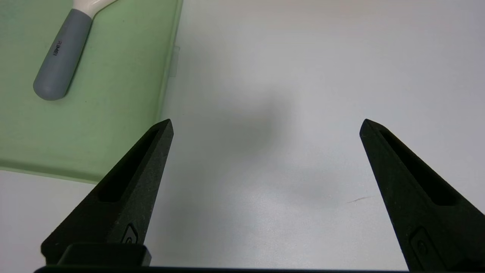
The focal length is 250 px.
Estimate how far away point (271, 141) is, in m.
0.238
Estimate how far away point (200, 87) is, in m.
0.240
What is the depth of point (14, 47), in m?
0.233
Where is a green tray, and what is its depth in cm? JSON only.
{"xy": [68, 137], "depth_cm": 22.9}
